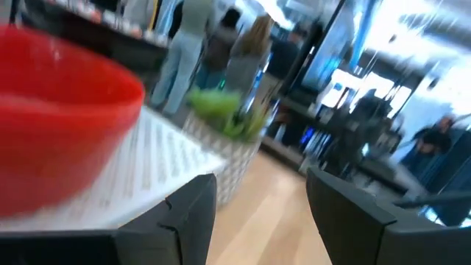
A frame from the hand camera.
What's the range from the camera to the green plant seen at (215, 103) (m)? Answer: From where the picture was taken, the green plant seen at (215, 103) is about 0.385 metres away.
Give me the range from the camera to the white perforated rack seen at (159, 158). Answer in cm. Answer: Seen from the camera, the white perforated rack seen at (159, 158) lies at a depth of 19.7 centimetres.
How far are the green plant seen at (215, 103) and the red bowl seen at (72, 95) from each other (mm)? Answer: From the green plant seen at (215, 103) to the red bowl seen at (72, 95) it is 244 millimetres.
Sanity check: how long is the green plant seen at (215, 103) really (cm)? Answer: The actual length of the green plant seen at (215, 103) is close to 13.5 centimetres.
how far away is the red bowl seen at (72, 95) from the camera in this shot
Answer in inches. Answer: The distance between the lens and the red bowl seen at (72, 95) is 6.0 inches.
